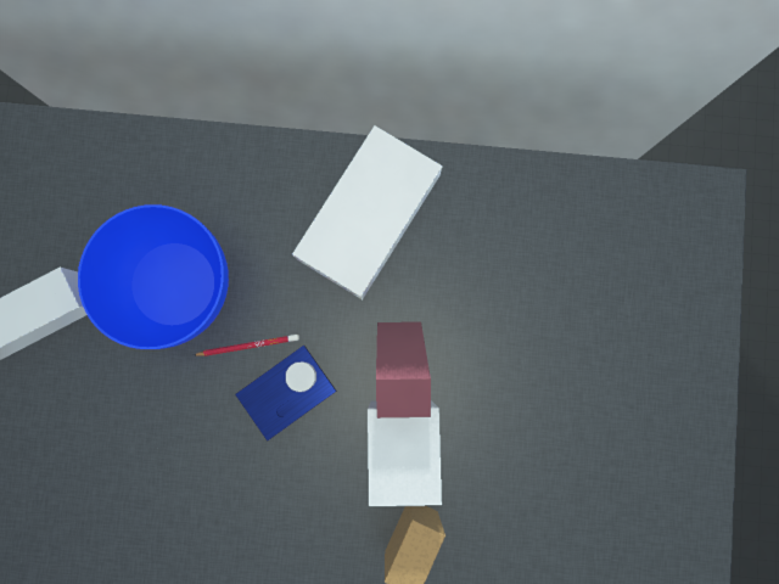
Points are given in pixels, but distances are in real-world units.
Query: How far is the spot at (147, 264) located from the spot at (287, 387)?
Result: 25.1 centimeters
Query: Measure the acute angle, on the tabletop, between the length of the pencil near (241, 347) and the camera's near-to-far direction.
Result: 79 degrees
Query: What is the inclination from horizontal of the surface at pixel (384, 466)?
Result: 0 degrees
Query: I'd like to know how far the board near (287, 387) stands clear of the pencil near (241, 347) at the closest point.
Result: 1.0 centimeters
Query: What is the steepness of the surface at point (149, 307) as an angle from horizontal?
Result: 1 degree
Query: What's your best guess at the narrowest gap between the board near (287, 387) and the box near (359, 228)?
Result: 9.2 centimeters
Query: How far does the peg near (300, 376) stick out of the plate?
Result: 2.1 centimeters
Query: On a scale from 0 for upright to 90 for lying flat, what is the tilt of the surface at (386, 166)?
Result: 90 degrees
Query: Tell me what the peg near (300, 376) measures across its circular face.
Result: 3.7 centimeters
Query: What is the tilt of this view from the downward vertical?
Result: 6 degrees
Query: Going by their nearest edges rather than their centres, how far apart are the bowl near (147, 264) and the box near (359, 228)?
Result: 8.2 centimeters
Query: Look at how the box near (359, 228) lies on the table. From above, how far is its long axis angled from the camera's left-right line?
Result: 58 degrees
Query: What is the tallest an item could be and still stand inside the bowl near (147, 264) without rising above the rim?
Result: 8.4 centimeters
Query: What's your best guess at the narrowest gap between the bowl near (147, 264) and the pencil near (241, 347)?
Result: 3.1 centimeters
